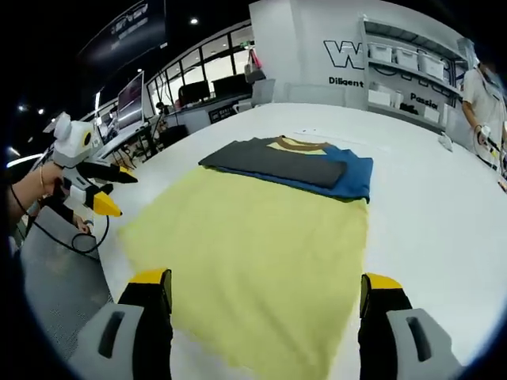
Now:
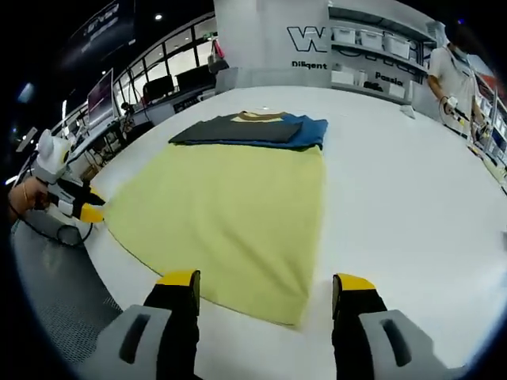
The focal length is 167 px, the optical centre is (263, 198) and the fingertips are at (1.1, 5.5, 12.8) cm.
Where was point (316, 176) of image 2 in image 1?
[359, 239]
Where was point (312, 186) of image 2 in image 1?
[354, 254]
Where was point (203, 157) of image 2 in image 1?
[233, 190]
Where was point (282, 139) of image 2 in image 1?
[325, 183]
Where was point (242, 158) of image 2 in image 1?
[277, 200]
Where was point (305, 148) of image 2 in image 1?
[350, 199]
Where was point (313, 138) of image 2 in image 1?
[359, 185]
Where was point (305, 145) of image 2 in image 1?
[351, 196]
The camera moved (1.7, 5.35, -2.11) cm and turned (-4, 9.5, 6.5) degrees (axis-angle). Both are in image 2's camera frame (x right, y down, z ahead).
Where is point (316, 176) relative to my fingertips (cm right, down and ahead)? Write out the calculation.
Same point in image 1: (359, 239)
Lens distortion: too large to triangulate
Estimated depth: about 20.9 cm
Right of the camera: about 7.0 cm
Down from the camera: about -2.9 cm
From the fingertips = (right, down, depth) - fingertips = (7.0, -2.9, 20.9) - (1.1, 5.5, 12.8) = (5.9, -8.4, 8.1) cm
Would closing now pinch that exact spot? no
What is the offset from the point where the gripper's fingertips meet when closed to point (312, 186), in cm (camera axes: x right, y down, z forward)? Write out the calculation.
Same point in image 1: (354, 254)
Lens distortion: too large to triangulate
Estimated depth: about 19.6 cm
Right of the camera: about 6.0 cm
Down from the camera: about -1.4 cm
From the fingertips = (right, down, depth) - fingertips = (6.0, -1.4, 19.6) - (1.1, 5.5, 12.8) = (4.9, -6.9, 6.8) cm
Would closing now pinch that exact spot? no
